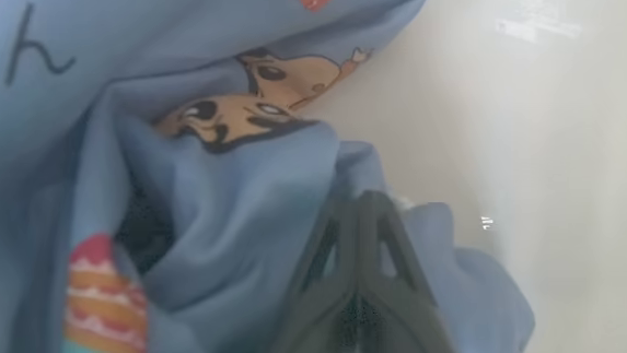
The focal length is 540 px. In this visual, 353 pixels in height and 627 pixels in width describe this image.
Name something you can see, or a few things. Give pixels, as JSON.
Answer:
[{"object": "clothes", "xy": [146, 2]}]

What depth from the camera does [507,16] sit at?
0.502 ft

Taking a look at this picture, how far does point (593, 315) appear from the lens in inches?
6.32

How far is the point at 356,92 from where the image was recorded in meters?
0.16

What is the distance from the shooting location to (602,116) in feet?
0.50

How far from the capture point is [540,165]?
6.29 inches

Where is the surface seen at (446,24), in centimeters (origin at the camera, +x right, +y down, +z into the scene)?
(4.1, -4.6, 15.7)

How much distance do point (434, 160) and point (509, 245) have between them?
0.04m

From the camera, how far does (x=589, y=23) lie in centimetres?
14.9

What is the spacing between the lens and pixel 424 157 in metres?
0.17

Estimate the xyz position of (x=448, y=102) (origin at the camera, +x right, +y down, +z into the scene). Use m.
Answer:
(0.042, -0.023, 0.162)

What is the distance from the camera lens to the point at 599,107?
153 millimetres
